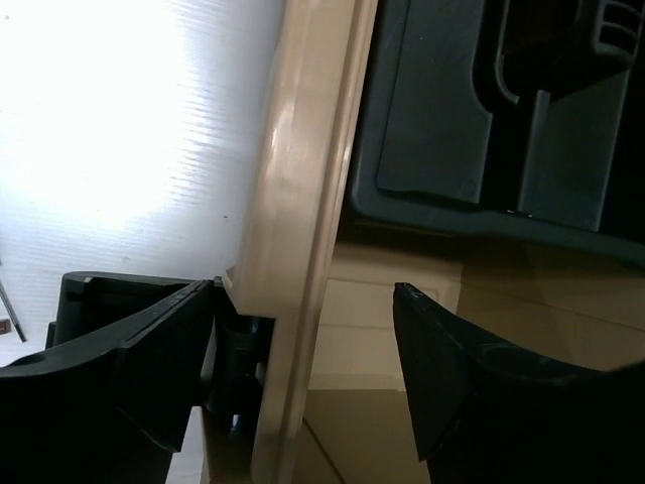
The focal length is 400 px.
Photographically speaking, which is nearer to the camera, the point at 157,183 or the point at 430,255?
the point at 157,183

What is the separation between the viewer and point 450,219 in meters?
0.14

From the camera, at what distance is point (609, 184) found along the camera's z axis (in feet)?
0.76

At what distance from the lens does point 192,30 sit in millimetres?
257

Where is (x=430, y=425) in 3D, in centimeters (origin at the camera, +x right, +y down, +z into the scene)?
(3.0, 4.6, 10.0)

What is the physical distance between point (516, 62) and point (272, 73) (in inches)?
4.84

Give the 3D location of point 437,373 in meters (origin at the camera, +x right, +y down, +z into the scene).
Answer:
(0.030, 0.031, 0.095)

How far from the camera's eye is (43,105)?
23.3 centimetres

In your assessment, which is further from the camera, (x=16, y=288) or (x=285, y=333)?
(x=16, y=288)

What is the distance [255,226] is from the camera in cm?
11.4

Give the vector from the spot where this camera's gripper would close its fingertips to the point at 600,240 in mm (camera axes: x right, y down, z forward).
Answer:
(126, -19, 16)

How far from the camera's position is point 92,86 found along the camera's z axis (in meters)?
0.24

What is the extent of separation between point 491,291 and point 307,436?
18.1 centimetres

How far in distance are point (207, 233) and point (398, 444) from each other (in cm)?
18.7

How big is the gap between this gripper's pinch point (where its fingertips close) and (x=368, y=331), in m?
0.19

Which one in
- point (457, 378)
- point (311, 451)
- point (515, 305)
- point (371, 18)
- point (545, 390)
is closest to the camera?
point (545, 390)

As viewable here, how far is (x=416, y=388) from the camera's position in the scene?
116 millimetres

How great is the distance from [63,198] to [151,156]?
0.06 meters

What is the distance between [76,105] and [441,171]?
0.715 feet

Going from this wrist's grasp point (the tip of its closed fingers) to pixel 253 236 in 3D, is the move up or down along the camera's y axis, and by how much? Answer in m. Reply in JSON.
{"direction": "up", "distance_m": 0.019}

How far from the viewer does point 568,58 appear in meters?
0.16

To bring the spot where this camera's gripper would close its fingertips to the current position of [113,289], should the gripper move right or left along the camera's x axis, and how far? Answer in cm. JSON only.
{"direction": "left", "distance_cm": 6.2}

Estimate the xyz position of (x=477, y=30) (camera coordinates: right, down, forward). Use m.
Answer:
(0.078, -0.103, 0.187)

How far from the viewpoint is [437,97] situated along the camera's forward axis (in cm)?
18.3

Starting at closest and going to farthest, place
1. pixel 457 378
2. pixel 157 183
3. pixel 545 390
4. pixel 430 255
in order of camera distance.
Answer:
pixel 545 390, pixel 457 378, pixel 157 183, pixel 430 255

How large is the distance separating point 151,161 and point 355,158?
0.18 metres
